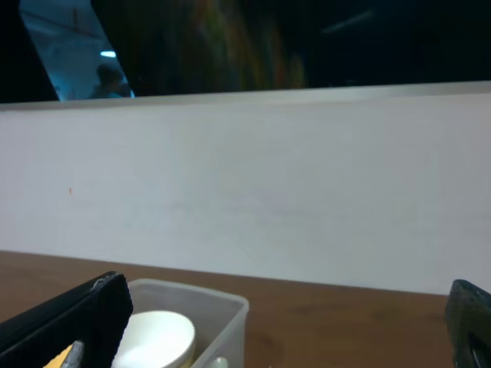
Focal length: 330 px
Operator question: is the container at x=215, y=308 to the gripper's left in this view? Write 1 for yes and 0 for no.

1

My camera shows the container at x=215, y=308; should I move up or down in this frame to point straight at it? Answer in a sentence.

In image space, the end effector points at the container at x=215, y=308 after moving down.

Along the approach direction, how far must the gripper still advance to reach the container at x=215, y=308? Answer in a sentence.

Along where the gripper points, the separation between its tips and the container at x=215, y=308 is 0.245 m.

